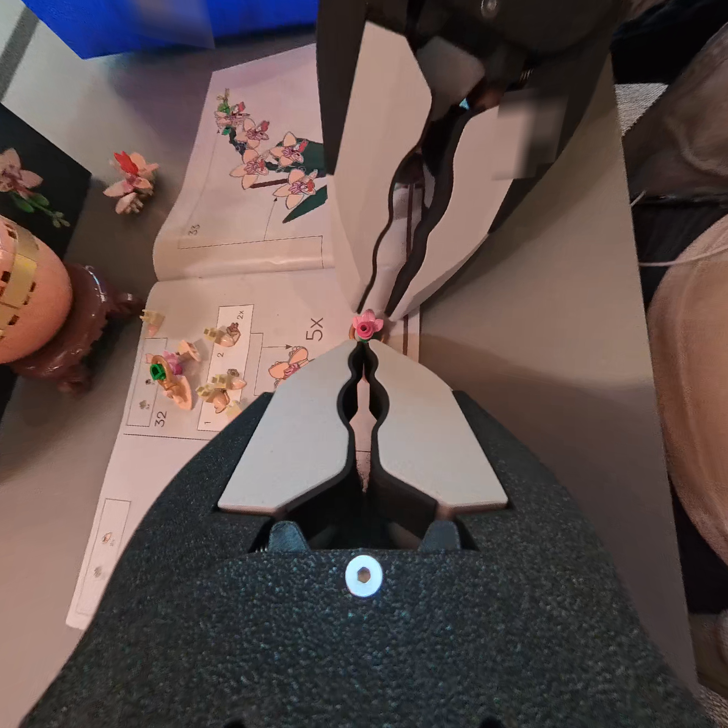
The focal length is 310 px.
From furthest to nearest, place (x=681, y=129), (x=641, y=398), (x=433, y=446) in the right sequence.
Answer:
1. (x=681, y=129)
2. (x=641, y=398)
3. (x=433, y=446)

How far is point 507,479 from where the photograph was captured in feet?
0.225

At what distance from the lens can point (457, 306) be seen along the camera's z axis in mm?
154

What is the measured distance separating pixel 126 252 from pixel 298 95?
0.557 ft

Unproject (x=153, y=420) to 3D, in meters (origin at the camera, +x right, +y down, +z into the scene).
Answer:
(-0.124, 0.033, 0.180)

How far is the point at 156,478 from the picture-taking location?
0.169 m

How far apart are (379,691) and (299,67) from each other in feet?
1.081

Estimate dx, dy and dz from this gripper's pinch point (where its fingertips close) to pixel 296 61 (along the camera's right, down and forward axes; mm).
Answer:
(-51, -220, 87)

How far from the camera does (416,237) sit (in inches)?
5.23

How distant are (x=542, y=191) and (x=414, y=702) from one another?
19.8 cm

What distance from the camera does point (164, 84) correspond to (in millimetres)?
267

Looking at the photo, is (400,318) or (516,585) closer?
(516,585)

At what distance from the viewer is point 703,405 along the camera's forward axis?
0.528ft

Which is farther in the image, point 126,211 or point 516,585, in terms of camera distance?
point 126,211

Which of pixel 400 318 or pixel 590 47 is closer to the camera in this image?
pixel 590 47

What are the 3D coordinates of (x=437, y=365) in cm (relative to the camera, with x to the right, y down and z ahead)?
(3.6, 0.1, 14.9)

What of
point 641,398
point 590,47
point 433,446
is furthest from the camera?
point 641,398

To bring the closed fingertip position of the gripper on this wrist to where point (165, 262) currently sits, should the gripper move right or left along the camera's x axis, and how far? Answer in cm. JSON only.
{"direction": "left", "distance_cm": 13.1}

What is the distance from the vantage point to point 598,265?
0.142 m

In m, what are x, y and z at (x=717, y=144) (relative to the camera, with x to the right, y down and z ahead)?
(0.233, -0.145, 0.201)

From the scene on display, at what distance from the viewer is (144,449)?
0.577 feet

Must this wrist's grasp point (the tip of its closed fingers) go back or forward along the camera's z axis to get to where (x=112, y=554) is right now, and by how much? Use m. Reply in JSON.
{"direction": "forward", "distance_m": 0.020}

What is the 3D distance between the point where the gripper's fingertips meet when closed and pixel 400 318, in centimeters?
2.8

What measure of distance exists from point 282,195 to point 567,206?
0.165 m

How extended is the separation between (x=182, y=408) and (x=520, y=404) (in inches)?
7.00

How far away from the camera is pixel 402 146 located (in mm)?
105

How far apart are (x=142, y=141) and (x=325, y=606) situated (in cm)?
35.2
